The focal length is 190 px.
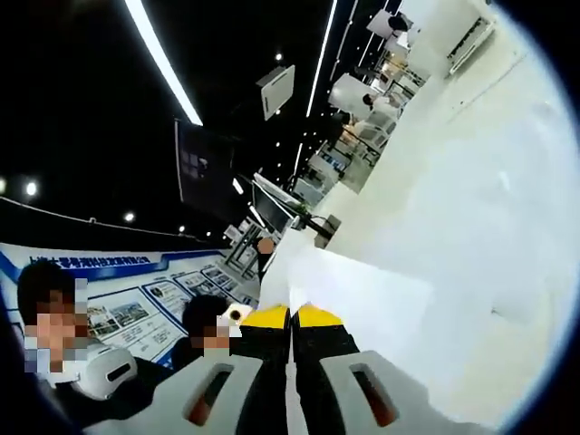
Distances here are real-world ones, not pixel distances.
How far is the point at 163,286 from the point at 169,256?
107.8 centimetres

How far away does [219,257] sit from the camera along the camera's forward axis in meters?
5.147

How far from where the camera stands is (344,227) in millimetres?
585

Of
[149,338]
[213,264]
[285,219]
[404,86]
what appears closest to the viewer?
[285,219]

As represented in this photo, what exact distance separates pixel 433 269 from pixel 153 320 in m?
2.093

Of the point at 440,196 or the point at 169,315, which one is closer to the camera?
the point at 440,196

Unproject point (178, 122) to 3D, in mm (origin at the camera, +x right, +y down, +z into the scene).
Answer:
(-506, -437, 664)

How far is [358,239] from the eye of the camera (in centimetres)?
41.0

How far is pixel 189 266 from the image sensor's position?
3178 millimetres

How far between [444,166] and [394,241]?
5.72 inches

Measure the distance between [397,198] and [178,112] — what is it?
2606mm

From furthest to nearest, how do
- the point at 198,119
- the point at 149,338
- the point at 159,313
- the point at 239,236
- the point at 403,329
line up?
the point at 239,236 → the point at 198,119 → the point at 159,313 → the point at 149,338 → the point at 403,329

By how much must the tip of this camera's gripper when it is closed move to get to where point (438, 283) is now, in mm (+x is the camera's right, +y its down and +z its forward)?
(122, 2, 0)

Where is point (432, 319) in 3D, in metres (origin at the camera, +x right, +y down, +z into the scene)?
(0.115, 0.081, 0.107)

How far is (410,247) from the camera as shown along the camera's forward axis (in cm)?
20.7

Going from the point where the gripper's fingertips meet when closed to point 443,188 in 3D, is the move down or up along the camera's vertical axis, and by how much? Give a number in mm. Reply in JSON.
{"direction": "up", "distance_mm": 99}

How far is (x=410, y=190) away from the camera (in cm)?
29.2

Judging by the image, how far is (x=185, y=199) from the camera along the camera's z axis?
107.6cm

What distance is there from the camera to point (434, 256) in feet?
0.502

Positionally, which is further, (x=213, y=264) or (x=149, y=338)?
(x=213, y=264)

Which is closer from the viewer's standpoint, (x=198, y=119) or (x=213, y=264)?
(x=198, y=119)

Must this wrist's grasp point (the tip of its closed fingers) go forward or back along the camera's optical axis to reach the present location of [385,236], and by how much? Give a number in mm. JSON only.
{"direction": "forward", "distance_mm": 165}

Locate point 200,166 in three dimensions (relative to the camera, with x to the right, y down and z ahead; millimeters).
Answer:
(-442, -265, 836)

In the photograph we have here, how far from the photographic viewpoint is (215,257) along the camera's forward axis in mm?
4886

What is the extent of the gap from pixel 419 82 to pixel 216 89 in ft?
15.189

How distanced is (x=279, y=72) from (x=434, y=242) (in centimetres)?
340.8

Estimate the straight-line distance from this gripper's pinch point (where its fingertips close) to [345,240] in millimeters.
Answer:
393
